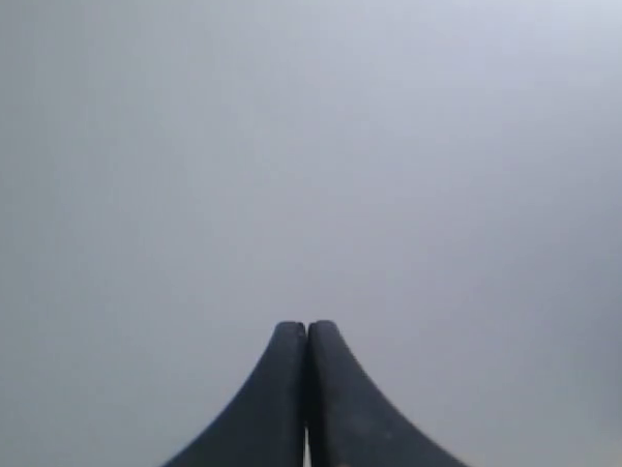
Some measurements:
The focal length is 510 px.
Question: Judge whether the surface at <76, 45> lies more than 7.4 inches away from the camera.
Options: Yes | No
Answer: Yes

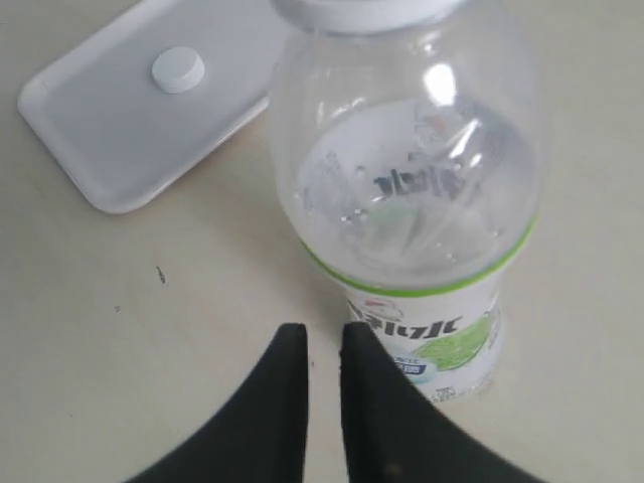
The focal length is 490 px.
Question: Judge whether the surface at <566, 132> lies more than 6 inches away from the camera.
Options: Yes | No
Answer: Yes

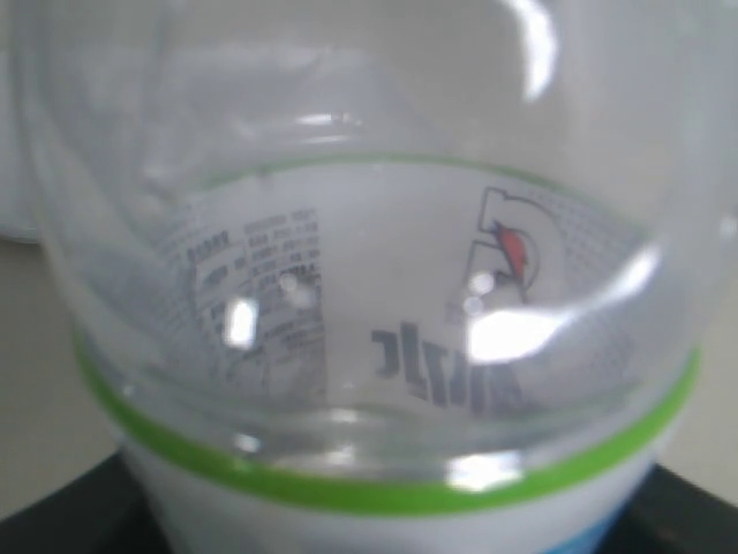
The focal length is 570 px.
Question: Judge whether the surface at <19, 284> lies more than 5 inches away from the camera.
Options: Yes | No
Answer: Yes

